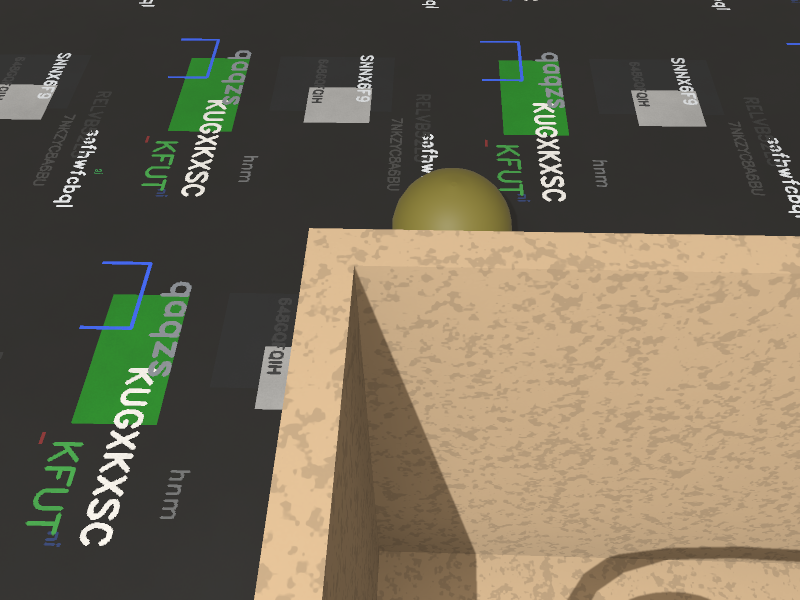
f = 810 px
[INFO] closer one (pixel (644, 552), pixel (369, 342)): pixel (369, 342)
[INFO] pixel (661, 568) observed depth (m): 0.31
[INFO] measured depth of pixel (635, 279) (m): 0.18
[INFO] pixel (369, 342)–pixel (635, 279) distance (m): 0.07
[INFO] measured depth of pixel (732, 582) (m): 0.30
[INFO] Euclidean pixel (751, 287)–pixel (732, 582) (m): 0.17
